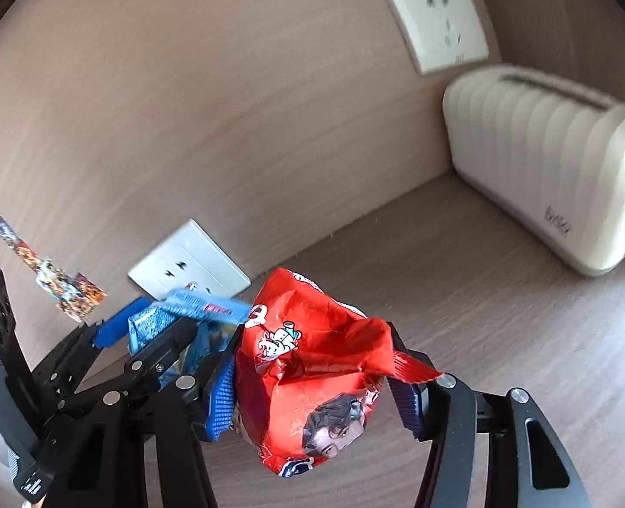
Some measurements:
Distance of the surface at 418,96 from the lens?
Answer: Measured from the camera, the surface at 418,96 is 17.4 cm away.
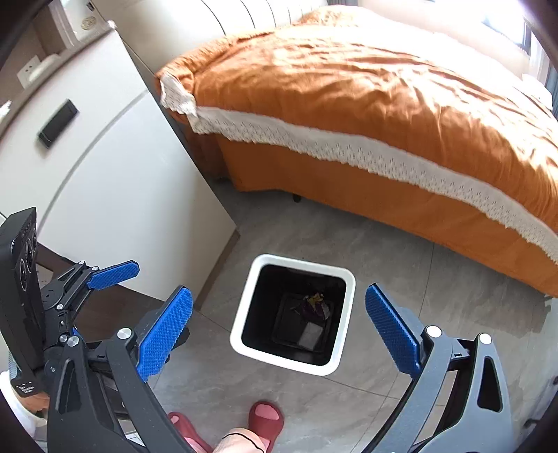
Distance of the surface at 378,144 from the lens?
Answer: Measured from the camera, the surface at 378,144 is 36.2 cm away.
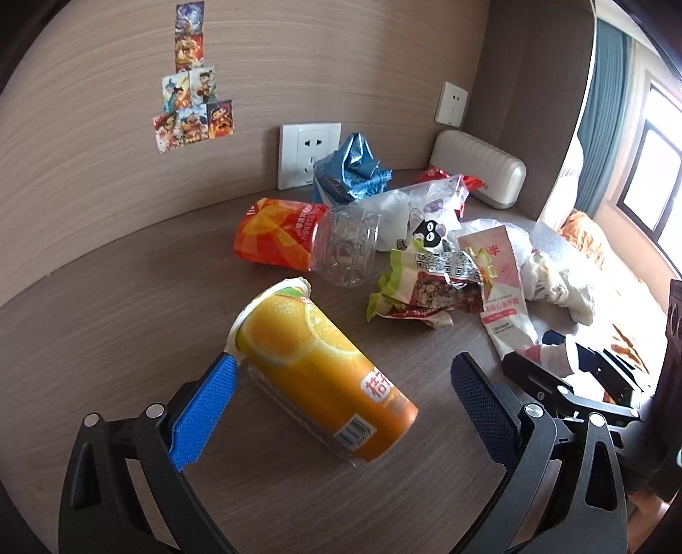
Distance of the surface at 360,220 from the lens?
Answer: Measured from the camera, the surface at 360,220 is 18.7 cm away.
